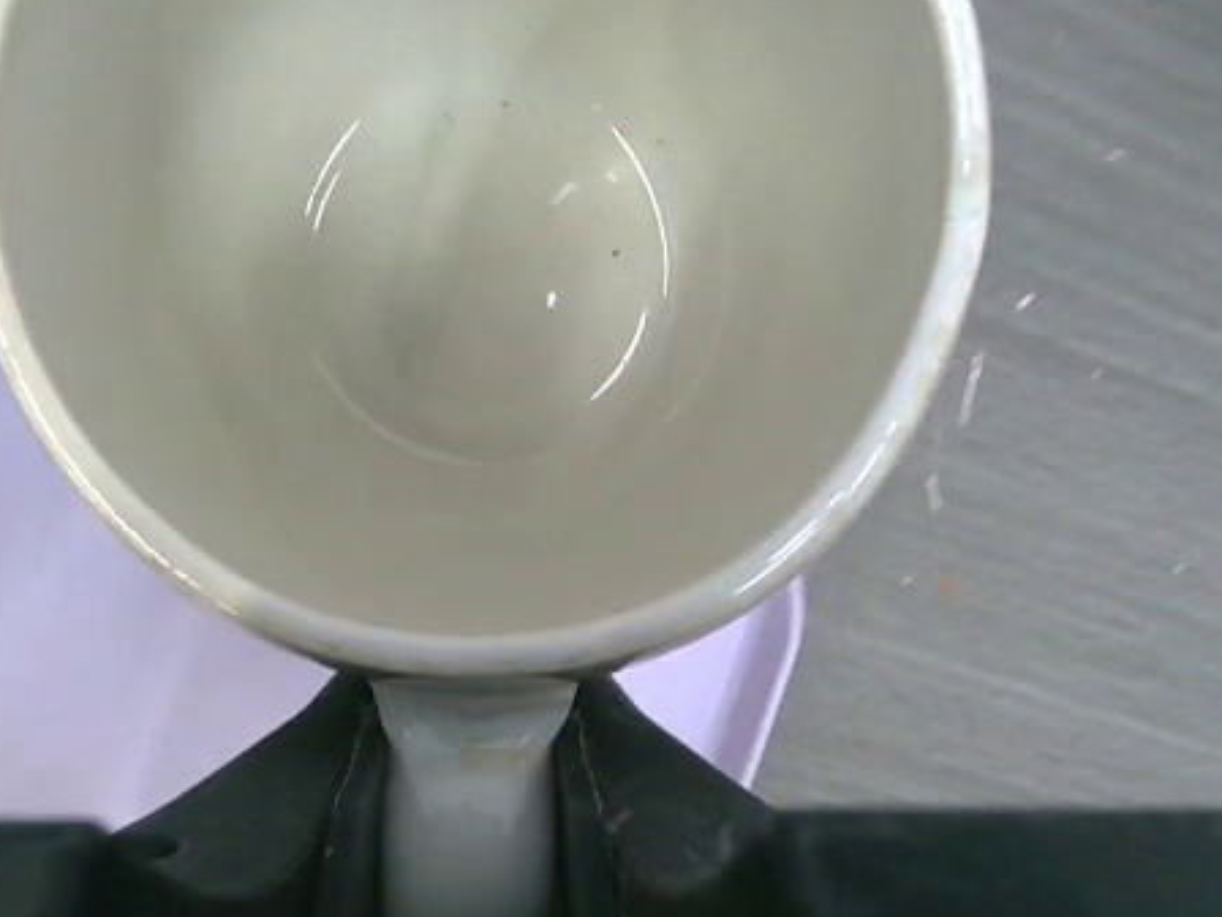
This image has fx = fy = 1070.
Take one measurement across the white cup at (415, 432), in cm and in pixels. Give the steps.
Actual span ≈ 7.2 cm
Endpoints: (39, 432), (910, 432)
Span in pixels = 910 - 39 = 871 px
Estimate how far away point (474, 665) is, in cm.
9.0
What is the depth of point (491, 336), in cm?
14.9
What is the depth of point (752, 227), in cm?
12.7
